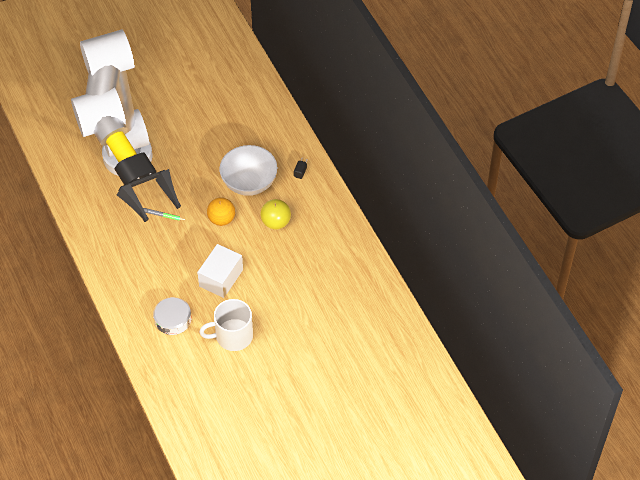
The depth of the box @ (220,270) is 3.48 metres.
The direct distance between the mug @ (231,325) and the can @ (172,316) works out to 0.14 metres.
The picture puts the mug @ (231,325) at a depth of 3.46 metres.
The Euclidean distance from the box @ (220,270) to the bowl @ (248,170) measures 0.34 metres.
